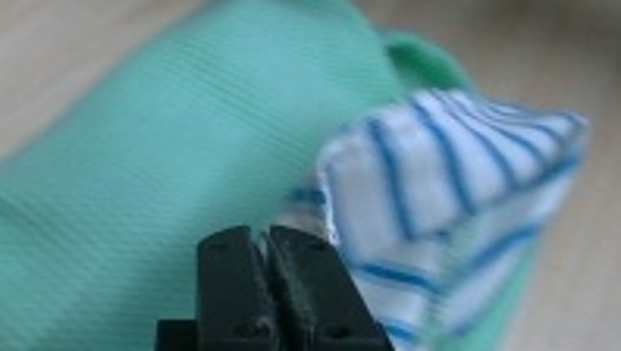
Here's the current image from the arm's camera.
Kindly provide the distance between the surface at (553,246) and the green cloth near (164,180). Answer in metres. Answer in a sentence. The vector from the surface at (553,246) to the green cloth near (164,180) has a length of 0.133 m.
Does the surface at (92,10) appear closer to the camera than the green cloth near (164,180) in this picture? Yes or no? no
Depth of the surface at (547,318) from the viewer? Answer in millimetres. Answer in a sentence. From where the picture was taken, the surface at (547,318) is about 210 mm away.
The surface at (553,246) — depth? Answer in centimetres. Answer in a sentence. In this image, the depth of the surface at (553,246) is roughly 22.6 cm.
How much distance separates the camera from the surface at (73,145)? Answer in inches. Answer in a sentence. The surface at (73,145) has a depth from the camera of 5.9 in.
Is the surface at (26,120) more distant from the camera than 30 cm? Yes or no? no
